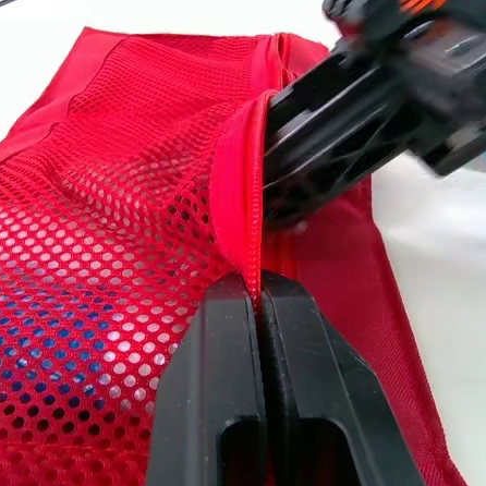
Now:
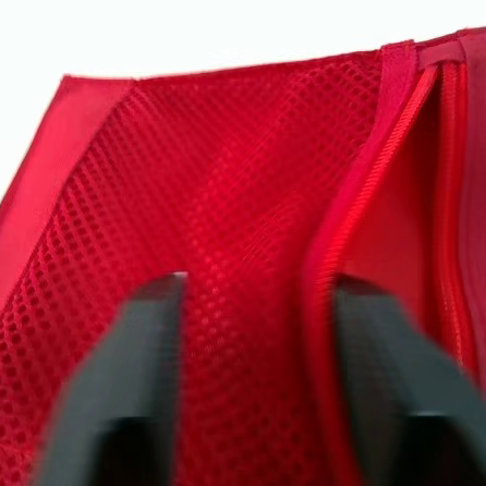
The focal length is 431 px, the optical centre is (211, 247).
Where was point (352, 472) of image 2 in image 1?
on the gripper
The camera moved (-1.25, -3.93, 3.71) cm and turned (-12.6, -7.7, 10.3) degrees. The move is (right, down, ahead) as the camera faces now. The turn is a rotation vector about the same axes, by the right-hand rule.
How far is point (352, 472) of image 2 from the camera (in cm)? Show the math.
In image 1: it moves with the camera, so can't triangulate
Estimated depth ≈ 7.4 cm
